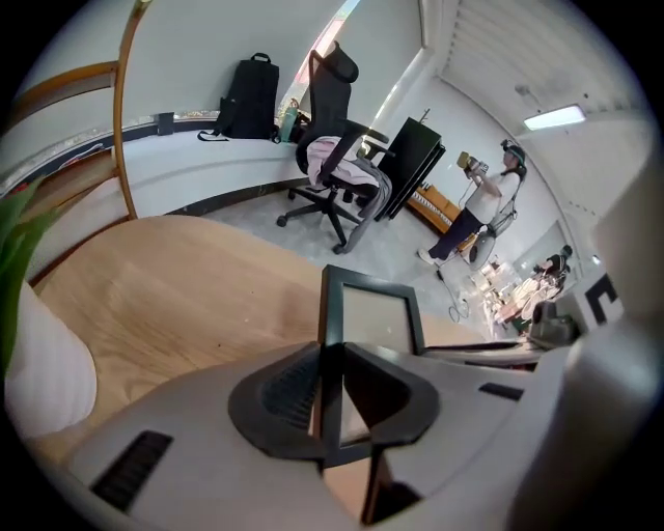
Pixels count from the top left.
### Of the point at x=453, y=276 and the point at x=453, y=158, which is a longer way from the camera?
the point at x=453, y=158

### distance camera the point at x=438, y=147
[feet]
4.0 feet

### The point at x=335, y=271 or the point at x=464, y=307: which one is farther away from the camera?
the point at x=464, y=307

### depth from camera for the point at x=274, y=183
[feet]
3.6 feet

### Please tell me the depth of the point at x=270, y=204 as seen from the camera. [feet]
3.5 feet

